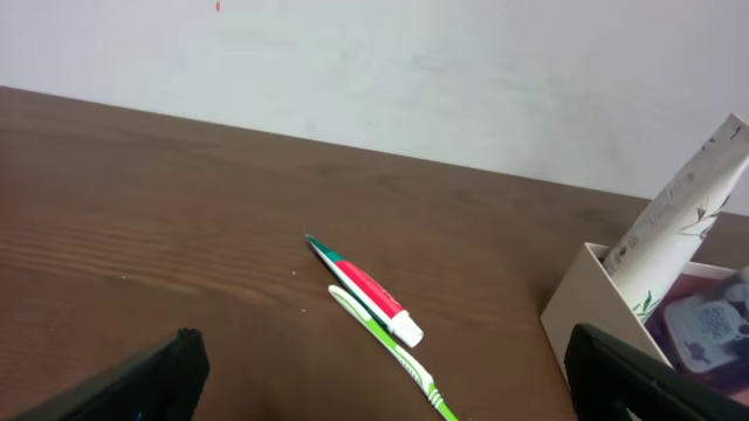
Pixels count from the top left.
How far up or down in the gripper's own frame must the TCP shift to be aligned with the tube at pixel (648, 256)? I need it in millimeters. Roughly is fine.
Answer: down: 73
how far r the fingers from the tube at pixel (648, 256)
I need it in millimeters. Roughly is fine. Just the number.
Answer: 255
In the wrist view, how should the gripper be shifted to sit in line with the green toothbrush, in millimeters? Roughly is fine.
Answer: right: 33, down: 156
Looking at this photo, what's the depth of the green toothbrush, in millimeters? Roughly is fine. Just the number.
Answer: 272
